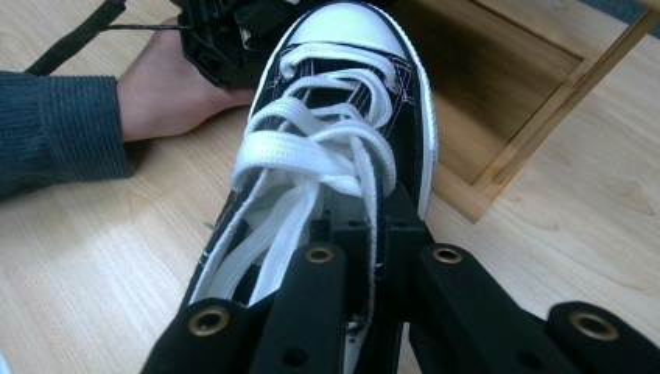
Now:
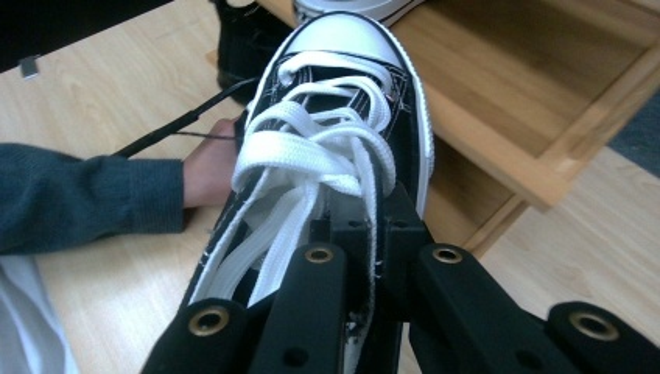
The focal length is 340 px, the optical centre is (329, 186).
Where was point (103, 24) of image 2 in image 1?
out of view
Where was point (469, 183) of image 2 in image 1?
[490, 90]
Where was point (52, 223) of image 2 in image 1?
out of view
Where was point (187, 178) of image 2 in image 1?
[123, 99]
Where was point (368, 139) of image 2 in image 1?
moved
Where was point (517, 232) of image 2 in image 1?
[554, 145]
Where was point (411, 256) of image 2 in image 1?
on the gripper
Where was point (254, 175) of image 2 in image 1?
on the gripper
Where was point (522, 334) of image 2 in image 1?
on the gripper
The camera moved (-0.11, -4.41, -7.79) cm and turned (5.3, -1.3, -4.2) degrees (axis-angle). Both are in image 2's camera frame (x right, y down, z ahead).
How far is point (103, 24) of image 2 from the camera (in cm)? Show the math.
In image 1: out of view, so can't triangulate
Estimated depth: about 59.8 cm
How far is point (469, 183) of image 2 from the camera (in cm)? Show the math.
In image 1: (490, 90)
Lens distortion: small
Corrected for the turn = (490, 90) rotated by (-5.3, 1.3, 4.2) degrees = (502, 134)
Parallax in y = 134 - 183 = -49 px
Pixels from centre = 134 - 186 = -52 px
Depth = (focal length * move down - pixels from centre * move ahead) / parallax = (340 * (-4.41) - (-52) * (-7.79)) / (-49) = (-1499.4 - 405.08) / (-49) = -1904.48 / (-49) = 38.9 cm
